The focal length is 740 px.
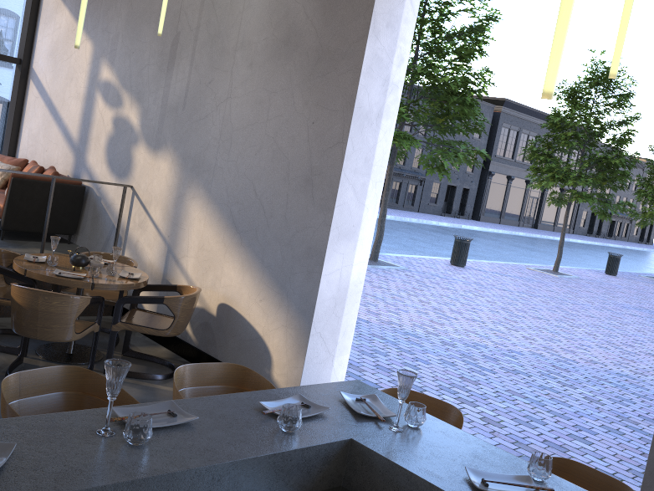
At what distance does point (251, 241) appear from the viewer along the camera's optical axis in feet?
20.9

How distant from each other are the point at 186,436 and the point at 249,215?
406 centimetres

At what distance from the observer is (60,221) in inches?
330

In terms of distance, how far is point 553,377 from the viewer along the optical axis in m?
9.17

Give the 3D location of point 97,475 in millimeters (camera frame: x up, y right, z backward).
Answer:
(-629, -629, -2073)

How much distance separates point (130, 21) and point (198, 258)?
9.75 ft

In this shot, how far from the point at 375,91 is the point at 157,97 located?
2.84 metres

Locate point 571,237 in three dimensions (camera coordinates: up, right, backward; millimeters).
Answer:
(512, 16502, -49606)

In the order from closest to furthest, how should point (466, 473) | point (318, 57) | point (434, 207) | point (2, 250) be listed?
1. point (466, 473)
2. point (318, 57)
3. point (2, 250)
4. point (434, 207)

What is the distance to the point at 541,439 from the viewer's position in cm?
673

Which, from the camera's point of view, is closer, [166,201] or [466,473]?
[466,473]

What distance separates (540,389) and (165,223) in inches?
181

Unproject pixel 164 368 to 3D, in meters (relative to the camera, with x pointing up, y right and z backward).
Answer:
(-1.07, -1.42, -6.56)

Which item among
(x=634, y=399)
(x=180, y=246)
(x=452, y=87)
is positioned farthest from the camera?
(x=452, y=87)

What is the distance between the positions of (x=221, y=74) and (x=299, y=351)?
8.86 ft

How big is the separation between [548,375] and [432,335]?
1702 mm

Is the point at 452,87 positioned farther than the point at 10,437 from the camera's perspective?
Yes

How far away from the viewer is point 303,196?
592 cm

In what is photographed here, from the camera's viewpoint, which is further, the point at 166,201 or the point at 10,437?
the point at 166,201

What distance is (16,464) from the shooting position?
205 centimetres

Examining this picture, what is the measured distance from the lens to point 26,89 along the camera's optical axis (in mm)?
9928

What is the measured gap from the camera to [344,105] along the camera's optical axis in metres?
5.65

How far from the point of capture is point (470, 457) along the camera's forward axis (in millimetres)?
2735
